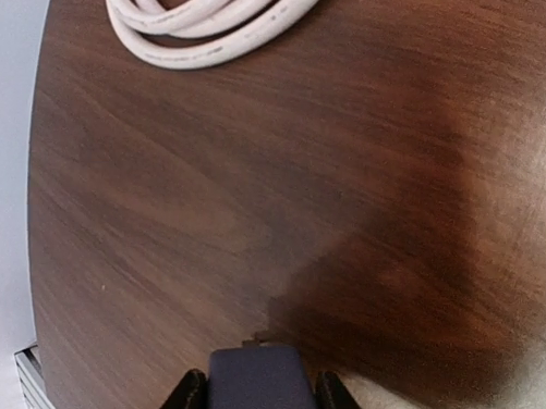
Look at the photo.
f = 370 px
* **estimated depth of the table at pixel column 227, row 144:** 4.5 inches.
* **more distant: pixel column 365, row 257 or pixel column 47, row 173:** Pixel column 47, row 173.
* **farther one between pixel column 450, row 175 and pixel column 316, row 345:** Pixel column 316, row 345.
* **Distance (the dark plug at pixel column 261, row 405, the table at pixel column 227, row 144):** 3.0 inches.
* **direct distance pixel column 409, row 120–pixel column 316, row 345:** 2.8 inches.
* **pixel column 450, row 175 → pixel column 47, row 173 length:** 8.0 inches.
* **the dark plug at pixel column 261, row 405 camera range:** 3.1 inches.
